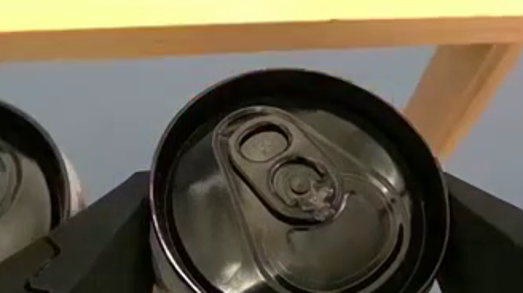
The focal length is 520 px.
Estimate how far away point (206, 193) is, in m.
0.094
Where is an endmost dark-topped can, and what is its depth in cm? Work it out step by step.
Pixel: (302, 206)
Edge pixels: (153, 229), (447, 229)
Size in pixels = 447 - 153 = 294 px
True size ≈ 5.1 cm
Distance = focal length × true size / size in pixels = 520 × 5.1 / 294 = 9.0 cm
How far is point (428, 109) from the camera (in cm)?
15.8
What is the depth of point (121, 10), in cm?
10.4
